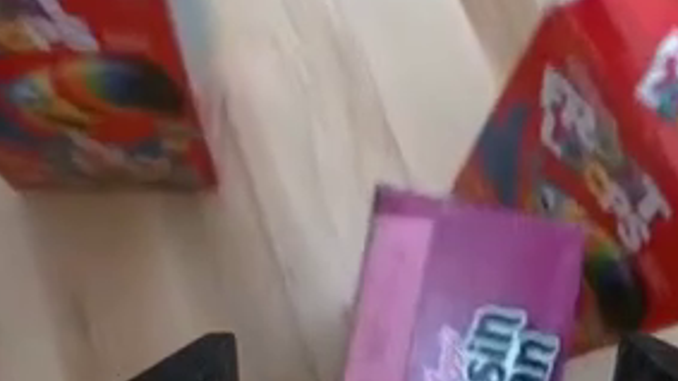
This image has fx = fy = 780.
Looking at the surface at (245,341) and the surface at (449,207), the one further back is the surface at (245,341).
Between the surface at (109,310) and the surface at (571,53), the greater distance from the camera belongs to the surface at (109,310).
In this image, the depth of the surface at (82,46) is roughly 7.3 inches.
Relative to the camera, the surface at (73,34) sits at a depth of 7.1 inches.
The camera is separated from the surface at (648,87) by 6.1 inches.
